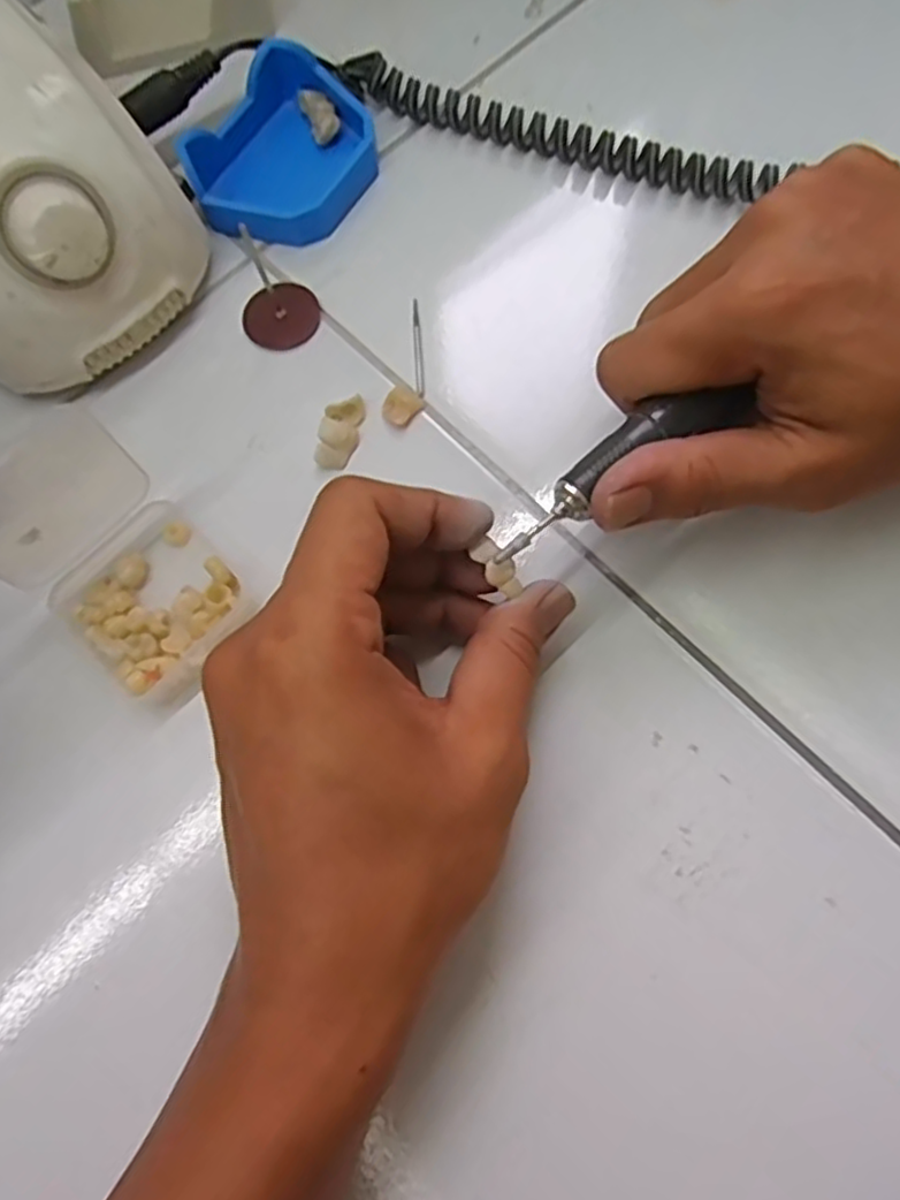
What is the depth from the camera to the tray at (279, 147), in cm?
30.8
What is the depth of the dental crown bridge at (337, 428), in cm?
28.0
